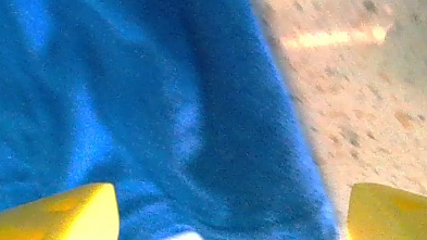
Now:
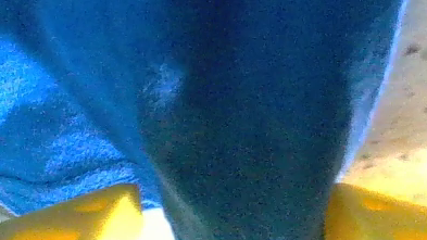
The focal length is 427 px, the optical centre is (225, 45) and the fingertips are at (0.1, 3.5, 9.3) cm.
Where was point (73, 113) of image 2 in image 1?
[130, 166]
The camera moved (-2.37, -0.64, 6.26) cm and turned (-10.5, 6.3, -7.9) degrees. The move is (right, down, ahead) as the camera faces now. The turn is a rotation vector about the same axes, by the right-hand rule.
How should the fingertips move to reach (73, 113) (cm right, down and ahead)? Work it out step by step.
Match in image 1: (130, 166)
Lens distortion: small
Without the rotation = (130, 166) rotated by (10.5, -6.3, 7.9) degrees = (73, 70)
Parallax in y = 70 - 113 = -43 px
Pixels from centre = 70 - 45 = 25 px
Depth = (focal length × move down - pixels from centre × move ahead) / parallax = (427 × (-0.64) - 25 × 6.26) / (-43) = (-273.28 - 156.5) / (-43) = -429.78 / (-43) = 10.0 cm
Right of the camera = (x - centre x) × depth / focal length = (73 - 225) × 10.0 / 427 = -3.6 cm
Down from the camera = (y - centre y) × depth / focal length = (113 - 45) × 10.0 / 427 = 1.6 cm
Offset = (right, down, depth) - fingertips = (-3.6, 1.6, 10.0) - (0.1, 3.5, 9.3) = (-3.7, -1.9, 0.7) cm
Between the fingers? maybe
